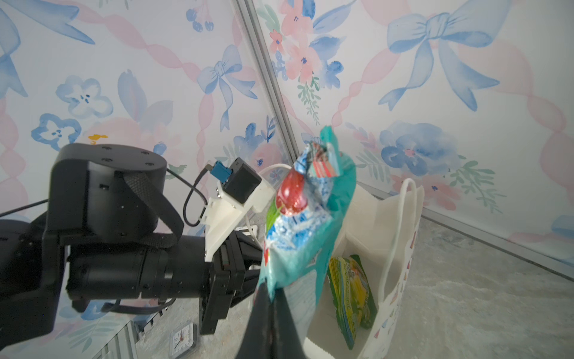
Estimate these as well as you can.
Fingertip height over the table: 16 inches.
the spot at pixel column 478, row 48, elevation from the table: 13 inches.
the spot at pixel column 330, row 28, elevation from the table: 15 inches.
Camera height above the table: 20 inches.
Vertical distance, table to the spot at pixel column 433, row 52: 13 inches.
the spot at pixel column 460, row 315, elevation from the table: 0 inches.
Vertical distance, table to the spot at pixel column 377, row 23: 15 inches.
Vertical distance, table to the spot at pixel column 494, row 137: 8 inches.
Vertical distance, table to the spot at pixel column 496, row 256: 0 inches.
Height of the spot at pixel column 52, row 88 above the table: 20 inches.
